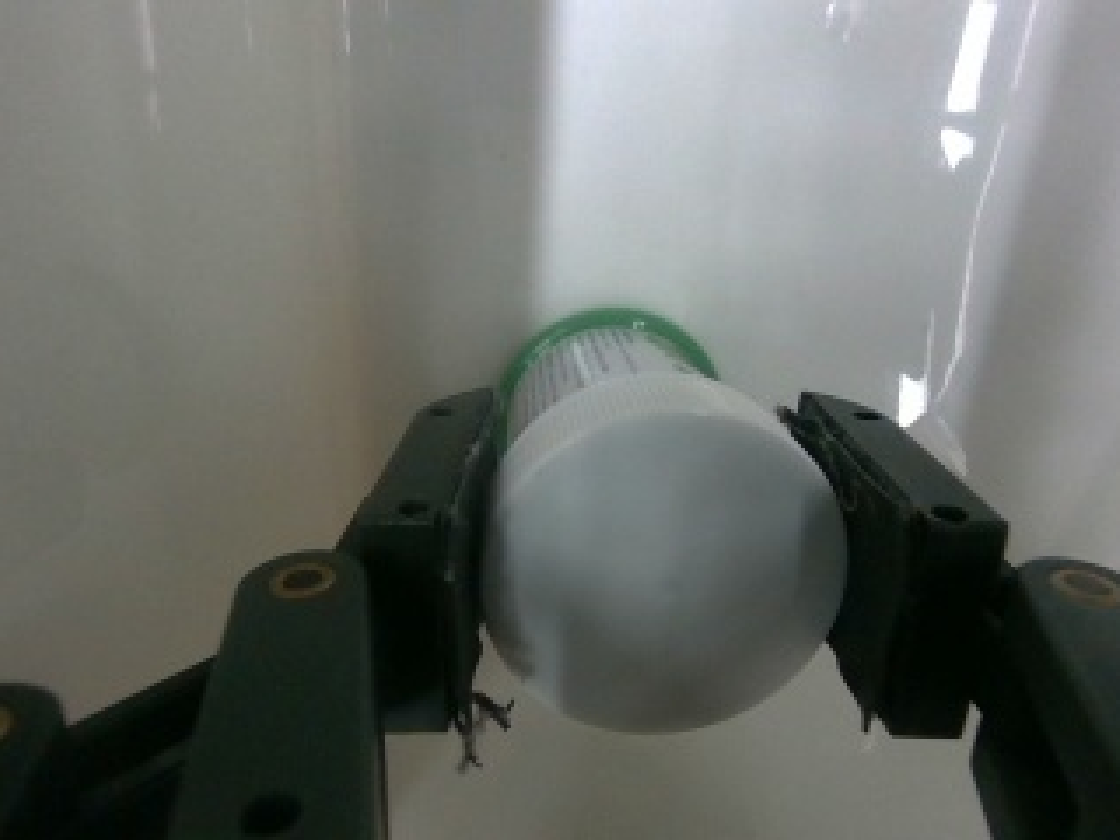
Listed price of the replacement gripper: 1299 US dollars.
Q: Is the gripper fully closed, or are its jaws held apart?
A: Open, with jaws apart
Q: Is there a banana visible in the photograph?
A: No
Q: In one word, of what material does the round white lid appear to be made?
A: Plastic
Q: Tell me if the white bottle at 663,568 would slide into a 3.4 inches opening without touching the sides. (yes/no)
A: yes
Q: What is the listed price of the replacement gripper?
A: The listed price of the replacement gripper is 1299 US dollars.
